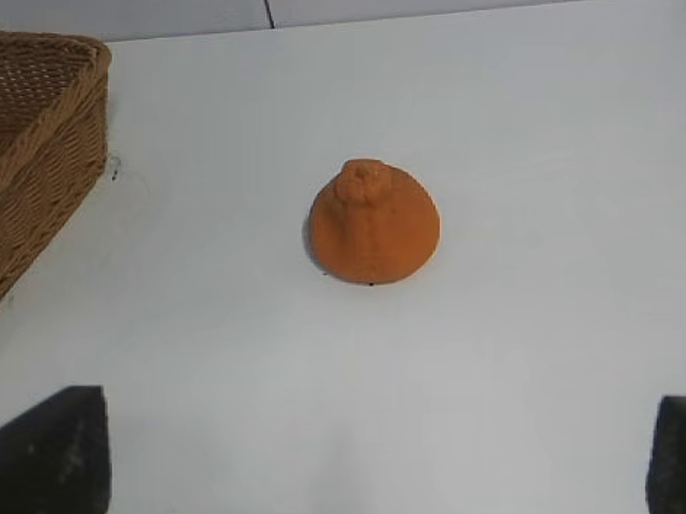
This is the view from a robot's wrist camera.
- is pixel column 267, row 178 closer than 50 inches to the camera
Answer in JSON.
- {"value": true}
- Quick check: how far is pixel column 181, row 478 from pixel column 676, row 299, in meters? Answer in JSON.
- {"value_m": 0.327}
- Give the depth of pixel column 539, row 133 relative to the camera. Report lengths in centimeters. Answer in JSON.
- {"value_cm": 60.8}
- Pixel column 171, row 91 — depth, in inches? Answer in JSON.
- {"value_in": 28.1}
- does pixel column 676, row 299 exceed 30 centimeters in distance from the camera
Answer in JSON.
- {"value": true}
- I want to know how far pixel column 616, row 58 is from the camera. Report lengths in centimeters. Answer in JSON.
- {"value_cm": 66.6}
